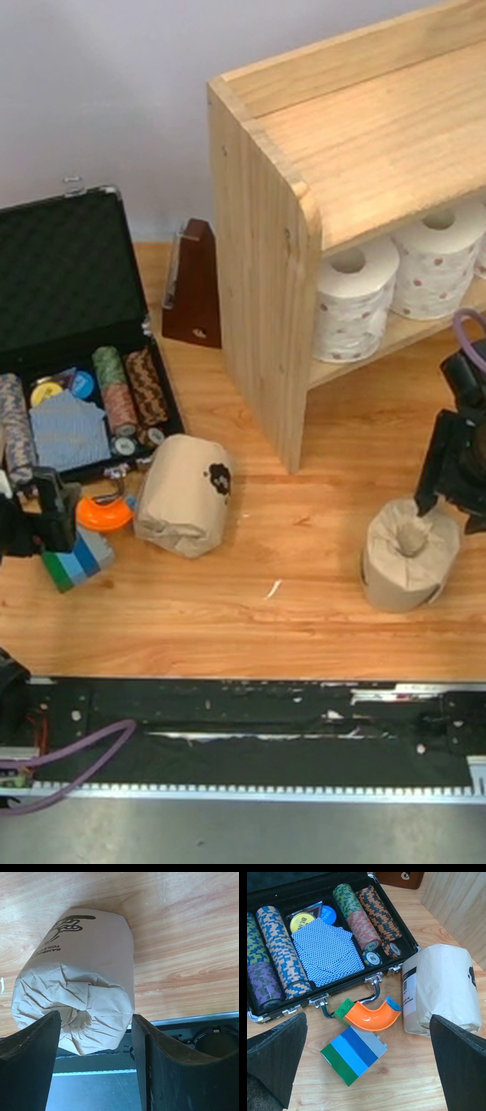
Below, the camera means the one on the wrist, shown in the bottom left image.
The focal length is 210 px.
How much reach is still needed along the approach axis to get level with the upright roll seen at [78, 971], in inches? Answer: 0.9
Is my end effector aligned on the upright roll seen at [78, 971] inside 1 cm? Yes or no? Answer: no
